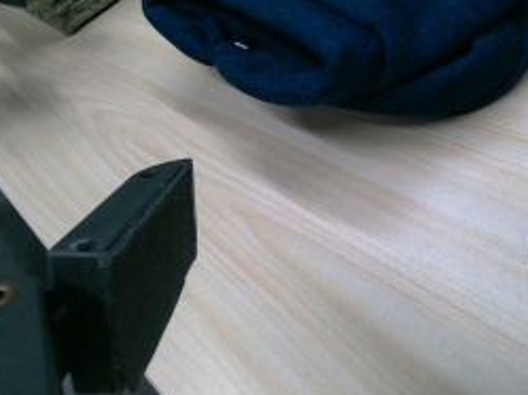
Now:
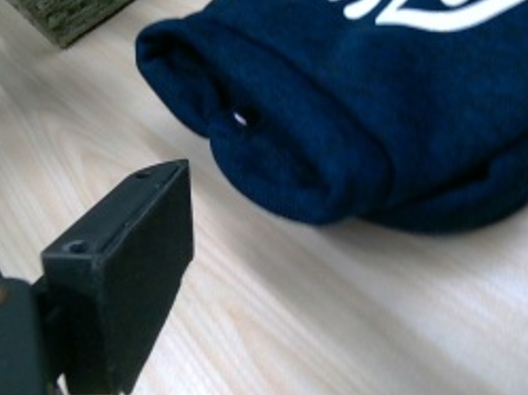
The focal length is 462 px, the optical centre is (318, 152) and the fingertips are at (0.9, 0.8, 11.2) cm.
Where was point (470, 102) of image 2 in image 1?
out of view
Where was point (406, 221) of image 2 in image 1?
[400, 101]
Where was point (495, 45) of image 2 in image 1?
out of view
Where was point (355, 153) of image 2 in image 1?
[348, 32]
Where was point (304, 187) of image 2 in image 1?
[303, 71]
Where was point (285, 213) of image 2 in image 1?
[287, 97]
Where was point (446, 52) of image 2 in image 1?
out of view
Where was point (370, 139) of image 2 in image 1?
[360, 25]
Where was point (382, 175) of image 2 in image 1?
[374, 48]
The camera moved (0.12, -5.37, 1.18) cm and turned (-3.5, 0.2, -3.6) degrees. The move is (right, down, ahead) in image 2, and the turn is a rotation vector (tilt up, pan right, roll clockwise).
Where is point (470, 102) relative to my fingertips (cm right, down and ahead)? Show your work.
In image 1: out of view, so can't triangulate
Depth by eye ≈ 16.8 cm
Right of the camera = (x − centre x) × depth / focal length = (470 − 318) × 16.8 / 462 = 5.5 cm
Down from the camera = (y − centre y) × depth / focal length = (102 − 152) × 16.8 / 462 = -1.8 cm
Offset = (right, down, depth) − fingertips = (5.5, -1.8, 16.8) − (0.9, 0.8, 11.2) = (4.6, -2.6, 5.6) cm
Would the fingertips close on that exact spot? no
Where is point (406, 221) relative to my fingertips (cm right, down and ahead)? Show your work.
In image 1: (400, 101)
Lens distortion: small
With the camera's turn undone = (400, 101) rotated by (3.5, -0.2, 3.6) degrees = (403, 78)
Shift in y = 78 − 221 = -143 px
Pixels from centre = 78 − 152 = -74 px
Depth = (focal length × move down − pixels from centre × move ahead) / shift = (462 × (-5.37) − (-74) × 1.18) / (-143) = (-2480.94 − (-87.32)) / (-143) = -2393.62 / (-143) = 16.7 cm
Right of the camera = (x − centre x) × depth / focal length = (406 − 318) × 16.7 / 462 = 3.2 cm
Down from the camera = (y − centre y) × depth / focal length = (221 − 152) × 16.7 / 462 = 2.5 cm
Offset = (right, down, depth) − fingertips = (3.2, 2.5, 16.7) − (0.9, 0.8, 11.2) = (2.3, 1.7, 5.5) cm
Would the fingertips close on that exact spot? no
